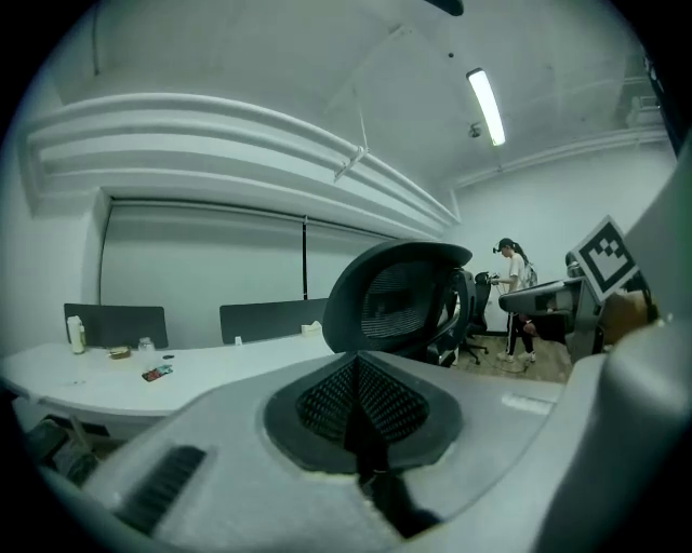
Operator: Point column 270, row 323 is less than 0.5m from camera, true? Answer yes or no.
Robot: no
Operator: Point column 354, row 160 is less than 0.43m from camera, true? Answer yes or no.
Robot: no
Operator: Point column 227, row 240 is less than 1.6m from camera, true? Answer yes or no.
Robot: yes
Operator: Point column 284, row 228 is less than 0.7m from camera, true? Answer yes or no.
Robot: no
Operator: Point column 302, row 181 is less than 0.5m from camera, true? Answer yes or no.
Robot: no
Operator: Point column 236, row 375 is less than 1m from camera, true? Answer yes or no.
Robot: yes
